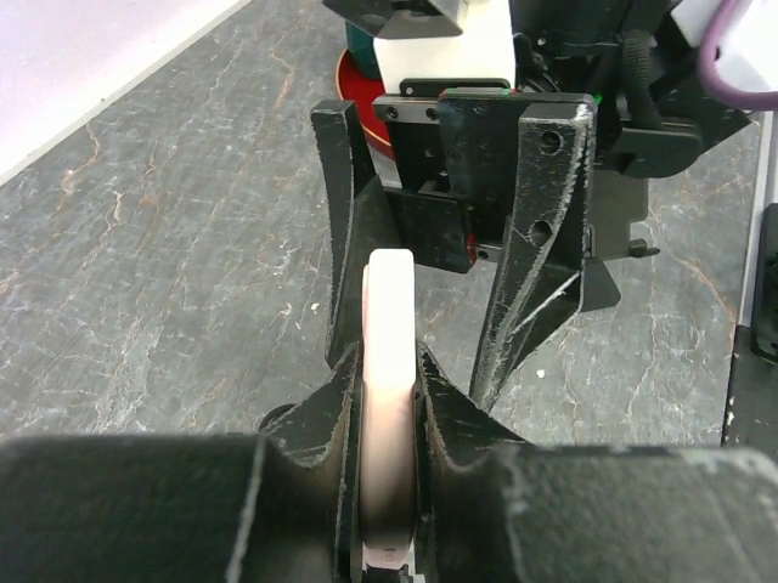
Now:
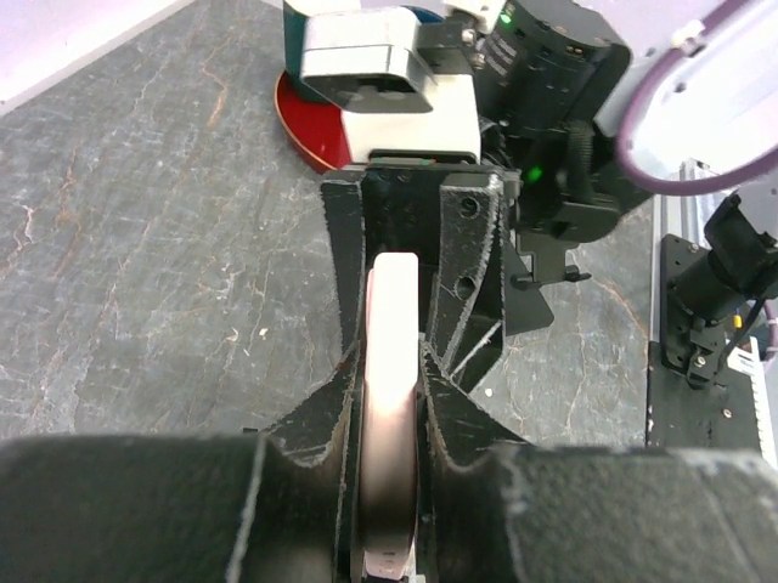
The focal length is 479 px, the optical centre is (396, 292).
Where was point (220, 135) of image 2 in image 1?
[285, 117]
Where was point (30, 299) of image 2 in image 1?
[116, 274]
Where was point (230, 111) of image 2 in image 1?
[295, 93]
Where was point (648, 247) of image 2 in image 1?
[745, 219]
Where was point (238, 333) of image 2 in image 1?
[291, 307]
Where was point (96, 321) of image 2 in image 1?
[168, 294]
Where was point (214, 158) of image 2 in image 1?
[278, 140]
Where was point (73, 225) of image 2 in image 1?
[152, 207]
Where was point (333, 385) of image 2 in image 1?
on the gripper
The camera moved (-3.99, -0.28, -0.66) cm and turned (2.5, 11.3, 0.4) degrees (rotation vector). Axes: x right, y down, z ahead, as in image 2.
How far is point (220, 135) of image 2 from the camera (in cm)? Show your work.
Same point in image 1: (285, 117)
Lens distortion: small
Without the rotation = (285, 117) rotated by (-2.5, -11.3, -0.4) degrees = (181, 130)
Parallax in x = 181 - 220 = -39 px
Pixels from centre = 181 - 396 = -215 px
Depth = (focal length · move right - pixels from centre · move ahead) / parallax = (479 · (-3.99) - (-215) · (-0.66)) / (-39) = (-1911.21 - 141.9) / (-39) = -2053.11 / (-39) = 52.6 cm
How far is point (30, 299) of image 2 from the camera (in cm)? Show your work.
Same point in image 1: (116, 274)
Lens distortion: small
Without the rotation = (116, 274) rotated by (-2.5, -11.3, -0.4) degrees = (-29, 296)
Parallax in x = -29 - 30 = -59 px
Pixels from centre = -29 - 396 = -425 px
Depth = (focal length · move right - pixels from centre · move ahead) / parallax = (479 · (-3.99) - (-425) · (-0.66)) / (-59) = (-1911.21 - 280.5) / (-59) = -2191.71 / (-59) = 37.1 cm
